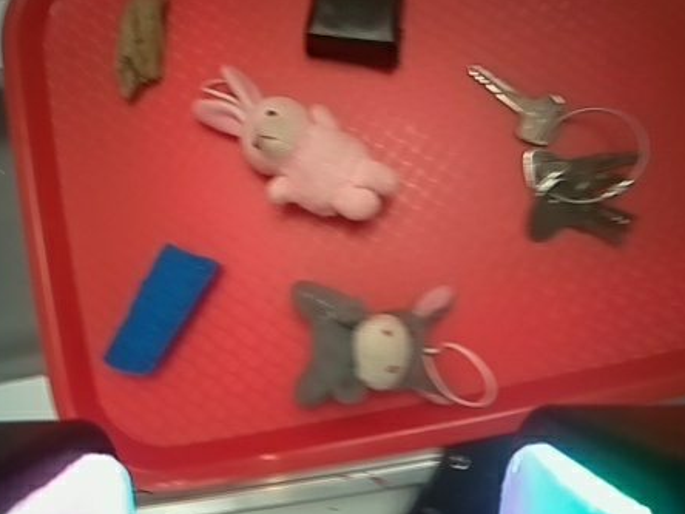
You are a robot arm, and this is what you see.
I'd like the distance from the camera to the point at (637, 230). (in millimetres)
roughly 264 mm
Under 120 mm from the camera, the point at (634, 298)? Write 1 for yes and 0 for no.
0
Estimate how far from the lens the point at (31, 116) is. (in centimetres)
roughly 26.1 cm
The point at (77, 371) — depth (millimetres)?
roughly 256 mm
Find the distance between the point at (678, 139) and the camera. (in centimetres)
roughly 26.8 cm
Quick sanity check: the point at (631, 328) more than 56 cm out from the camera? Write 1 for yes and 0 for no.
0
